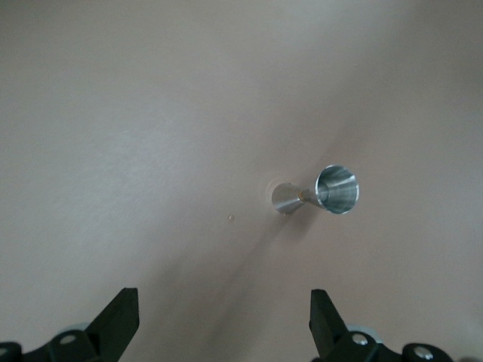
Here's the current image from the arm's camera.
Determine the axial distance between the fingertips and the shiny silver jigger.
147 millimeters
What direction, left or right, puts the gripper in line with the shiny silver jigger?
right
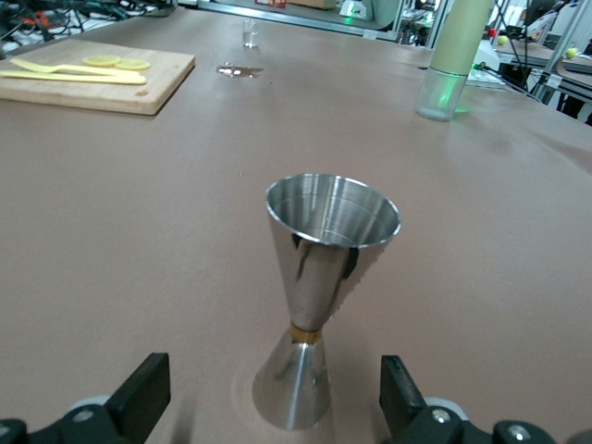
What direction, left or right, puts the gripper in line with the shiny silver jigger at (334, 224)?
right
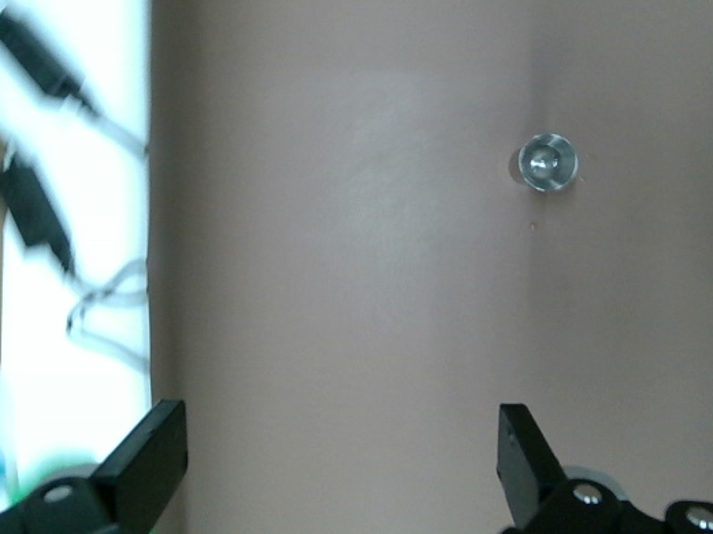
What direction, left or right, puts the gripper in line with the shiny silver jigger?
right
